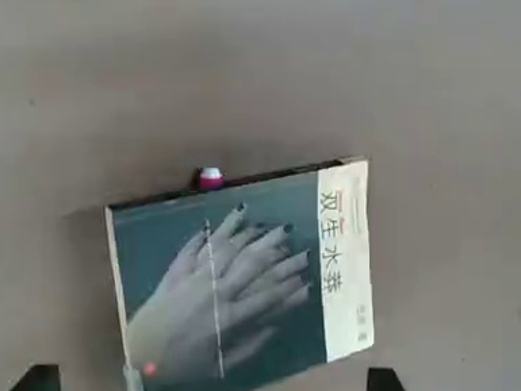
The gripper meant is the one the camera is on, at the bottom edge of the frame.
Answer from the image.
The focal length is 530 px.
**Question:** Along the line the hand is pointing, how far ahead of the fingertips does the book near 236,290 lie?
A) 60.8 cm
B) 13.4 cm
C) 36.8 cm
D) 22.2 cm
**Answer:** D

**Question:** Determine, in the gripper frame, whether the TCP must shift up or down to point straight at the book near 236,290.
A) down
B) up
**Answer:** A

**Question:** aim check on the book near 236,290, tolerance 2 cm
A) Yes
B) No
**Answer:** B

